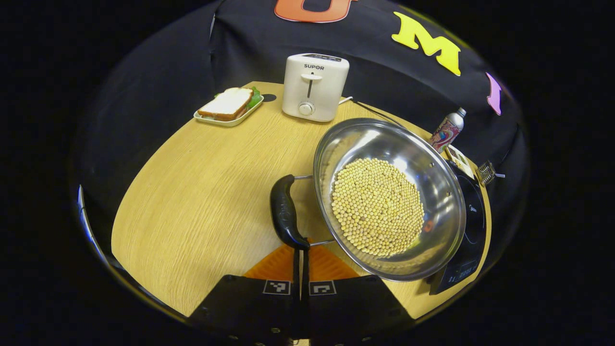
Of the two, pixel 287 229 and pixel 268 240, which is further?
pixel 268 240

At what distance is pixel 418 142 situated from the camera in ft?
0.755

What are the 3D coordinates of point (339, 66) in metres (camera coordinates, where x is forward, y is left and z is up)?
(0.202, -0.060, 0.221)

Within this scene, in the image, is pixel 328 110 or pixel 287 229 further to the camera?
pixel 328 110

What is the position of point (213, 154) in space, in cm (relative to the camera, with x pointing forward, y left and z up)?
(23.2, 16.3, 4.2)

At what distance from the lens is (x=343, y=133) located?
219mm

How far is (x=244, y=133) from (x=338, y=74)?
21.9 centimetres

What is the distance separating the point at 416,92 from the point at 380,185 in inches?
21.65

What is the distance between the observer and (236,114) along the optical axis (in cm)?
26.1

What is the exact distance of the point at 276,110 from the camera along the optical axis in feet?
1.096

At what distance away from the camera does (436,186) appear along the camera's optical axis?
8.46 inches

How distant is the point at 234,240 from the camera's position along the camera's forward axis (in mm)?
161

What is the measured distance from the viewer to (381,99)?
0.494m

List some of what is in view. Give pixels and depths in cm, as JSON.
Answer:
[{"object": "pot", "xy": [387, 198], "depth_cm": 21.8}, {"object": "handle", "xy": [285, 212], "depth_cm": 12.0}, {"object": "counter", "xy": [202, 192], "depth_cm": 18.9}]

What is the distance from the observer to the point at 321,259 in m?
0.105

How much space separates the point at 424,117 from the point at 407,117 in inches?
3.55

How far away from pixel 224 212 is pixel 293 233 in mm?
119

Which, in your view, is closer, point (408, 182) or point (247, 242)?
point (247, 242)
